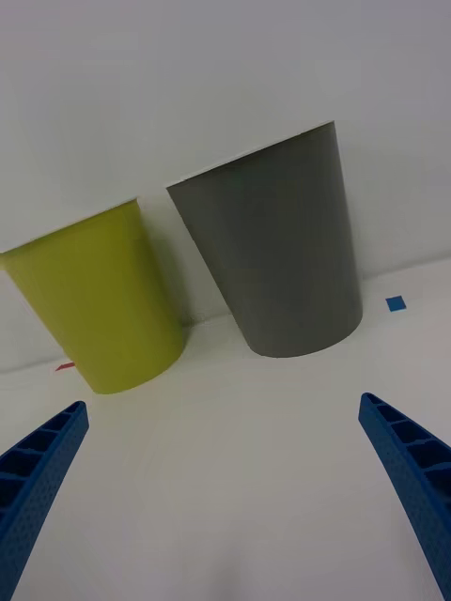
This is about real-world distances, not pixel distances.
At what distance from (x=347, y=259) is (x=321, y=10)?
0.980ft

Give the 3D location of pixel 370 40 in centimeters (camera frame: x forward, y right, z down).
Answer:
(43.7, 17.5, -31.3)

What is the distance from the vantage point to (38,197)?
0.59 metres

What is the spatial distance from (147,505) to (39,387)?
418 mm

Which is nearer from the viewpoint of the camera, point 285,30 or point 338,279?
point 338,279

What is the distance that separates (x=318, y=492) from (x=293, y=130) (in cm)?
43.6

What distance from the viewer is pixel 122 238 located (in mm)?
451

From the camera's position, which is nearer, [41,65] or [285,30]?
[285,30]

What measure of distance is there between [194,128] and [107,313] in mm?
282

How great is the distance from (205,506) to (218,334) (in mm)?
306

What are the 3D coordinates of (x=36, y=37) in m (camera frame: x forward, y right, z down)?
(0.488, -0.251, -0.354)

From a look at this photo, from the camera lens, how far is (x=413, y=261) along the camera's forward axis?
1.792 feet

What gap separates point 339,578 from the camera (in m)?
0.20

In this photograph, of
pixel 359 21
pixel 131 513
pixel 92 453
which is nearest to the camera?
pixel 131 513

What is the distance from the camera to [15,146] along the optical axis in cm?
56.0

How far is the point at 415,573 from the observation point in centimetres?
19.4

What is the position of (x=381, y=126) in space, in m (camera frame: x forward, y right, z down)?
(0.476, 0.205, -0.228)

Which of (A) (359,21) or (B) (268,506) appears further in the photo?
(A) (359,21)

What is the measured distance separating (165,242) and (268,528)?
0.45 metres

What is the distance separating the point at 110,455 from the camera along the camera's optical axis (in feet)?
1.25

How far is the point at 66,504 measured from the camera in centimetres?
33.8

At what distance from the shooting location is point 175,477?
321mm

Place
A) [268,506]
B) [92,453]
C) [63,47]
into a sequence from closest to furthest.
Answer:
[268,506] < [92,453] < [63,47]
